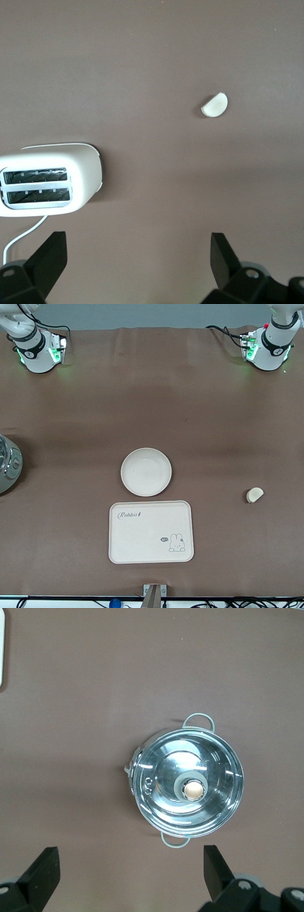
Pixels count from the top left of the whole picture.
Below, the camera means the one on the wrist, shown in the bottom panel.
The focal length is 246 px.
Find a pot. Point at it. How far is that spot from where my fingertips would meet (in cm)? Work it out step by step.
Where the fingertips would meet: at (131, 850), depth: about 16.4 cm
Pot: at (187, 787), depth: about 47.8 cm
Forward = object depth - fingertip depth = 47.8 - 16.4 = 31.4 cm
Right of the fingertips: about 8.9 cm
Down from the fingertips: about -0.8 cm
Distance = sqrt(forward^2 + right^2 + down^2) = sqrt(31.4^2 + 8.9^2 + (-0.8)^2) = 32.6 cm
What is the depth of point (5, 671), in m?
0.619
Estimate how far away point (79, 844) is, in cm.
67.5
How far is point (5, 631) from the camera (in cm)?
60.8
